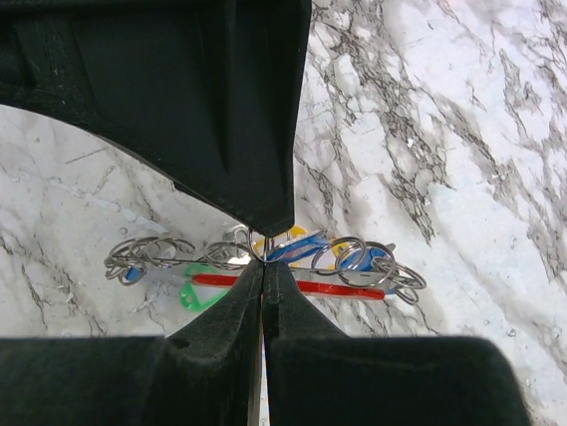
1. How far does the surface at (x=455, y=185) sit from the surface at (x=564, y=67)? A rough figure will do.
Around 19 cm.
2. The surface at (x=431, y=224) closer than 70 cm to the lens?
Yes.
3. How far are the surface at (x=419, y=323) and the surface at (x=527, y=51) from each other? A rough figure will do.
I'd say 30 cm.
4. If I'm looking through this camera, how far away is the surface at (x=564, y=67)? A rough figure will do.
Roughly 40 cm.
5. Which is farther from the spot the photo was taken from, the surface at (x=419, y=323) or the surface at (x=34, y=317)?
My answer is the surface at (x=419, y=323).
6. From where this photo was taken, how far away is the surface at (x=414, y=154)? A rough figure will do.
35 cm, roughly.
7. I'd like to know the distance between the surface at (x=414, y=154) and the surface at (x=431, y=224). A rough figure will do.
My estimate is 6 cm.
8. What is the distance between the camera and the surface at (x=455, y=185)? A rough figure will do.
That's 35 cm.
